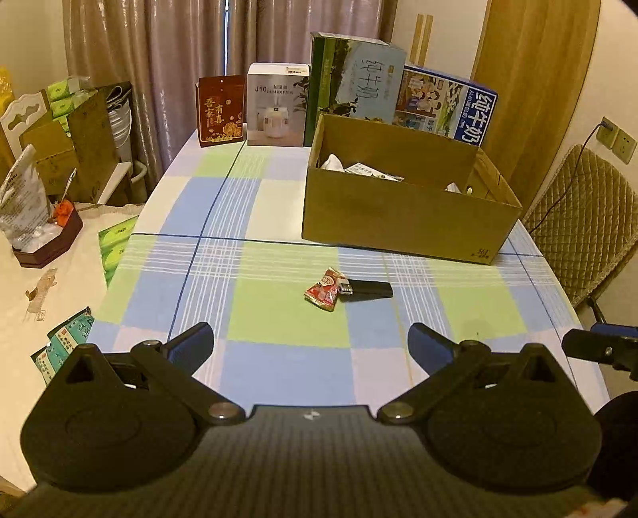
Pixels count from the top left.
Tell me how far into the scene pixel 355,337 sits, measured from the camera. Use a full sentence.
Looking through the camera, pixel 355,337 is about 0.350 meters away.
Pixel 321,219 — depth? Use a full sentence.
Along the camera's viewing axis, pixel 321,219 is 0.425 meters out.
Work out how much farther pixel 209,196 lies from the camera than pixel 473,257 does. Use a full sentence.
Taking pixel 473,257 as the reference, pixel 209,196 is farther away by 0.069 meters.
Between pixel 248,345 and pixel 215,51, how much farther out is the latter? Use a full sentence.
Compared with pixel 248,345, pixel 215,51 is farther from the lens by 0.849 meters.
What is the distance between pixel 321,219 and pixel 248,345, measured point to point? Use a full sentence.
Measured in 3D, the distance from pixel 321,219 to pixel 248,345 is 0.203 meters.
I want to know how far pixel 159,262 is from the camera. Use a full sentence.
From where the picture was taken, pixel 159,262 is about 0.400 meters away.
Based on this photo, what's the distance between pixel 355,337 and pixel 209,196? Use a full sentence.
Pixel 355,337 and pixel 209,196 are 0.357 meters apart.
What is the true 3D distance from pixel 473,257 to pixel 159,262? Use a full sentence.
The vector from pixel 473,257 to pixel 159,262 has a length of 0.500 meters.
